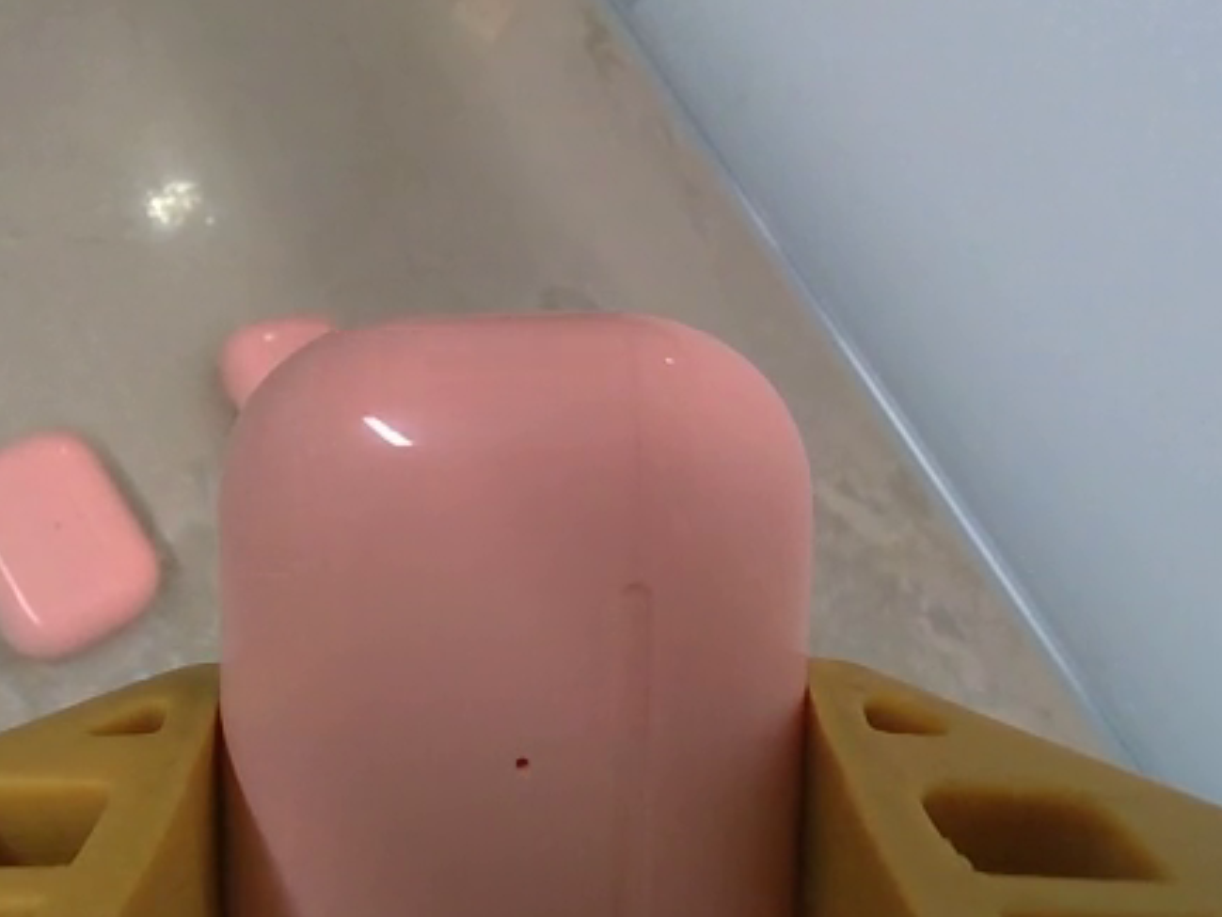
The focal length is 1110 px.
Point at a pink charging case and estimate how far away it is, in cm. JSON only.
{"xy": [520, 534], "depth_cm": 7.5}
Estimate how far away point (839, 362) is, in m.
0.553
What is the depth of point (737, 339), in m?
0.523
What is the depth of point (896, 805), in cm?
6.8
